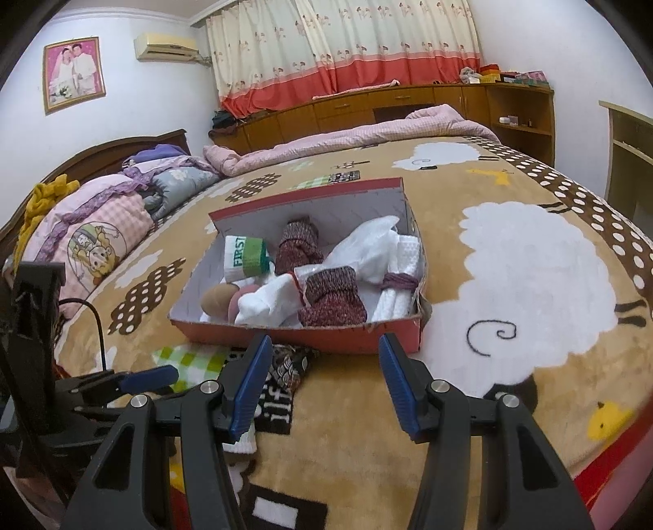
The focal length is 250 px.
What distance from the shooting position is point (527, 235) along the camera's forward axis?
0.262m

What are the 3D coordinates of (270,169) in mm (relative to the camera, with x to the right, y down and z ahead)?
(-262, -483, 1069)

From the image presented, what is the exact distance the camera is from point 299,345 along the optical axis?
0.216 m

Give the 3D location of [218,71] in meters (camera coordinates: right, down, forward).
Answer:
(-1.212, -2.249, 1.912)

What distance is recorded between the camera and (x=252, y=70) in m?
1.998

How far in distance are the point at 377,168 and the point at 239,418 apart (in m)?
0.705

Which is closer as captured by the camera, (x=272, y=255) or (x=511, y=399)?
(x=511, y=399)

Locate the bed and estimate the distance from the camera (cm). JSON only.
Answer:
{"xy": [510, 367], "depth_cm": 15.6}

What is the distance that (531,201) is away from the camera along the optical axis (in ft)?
1.066

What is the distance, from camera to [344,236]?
12.99 inches

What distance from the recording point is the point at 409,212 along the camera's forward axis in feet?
0.877

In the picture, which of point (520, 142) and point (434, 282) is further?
point (520, 142)

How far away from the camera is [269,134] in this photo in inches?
86.40

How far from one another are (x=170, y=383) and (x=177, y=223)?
851mm

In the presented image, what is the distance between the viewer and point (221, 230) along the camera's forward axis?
355mm

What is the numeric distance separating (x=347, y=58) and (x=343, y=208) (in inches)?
100.60

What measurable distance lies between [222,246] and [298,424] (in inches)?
11.19
